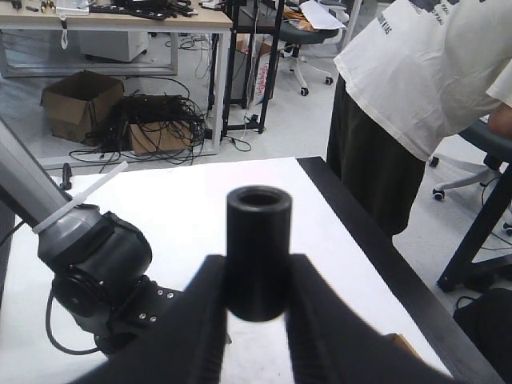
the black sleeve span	0.038 metres
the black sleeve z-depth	0.104 metres
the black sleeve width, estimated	0.017 metres
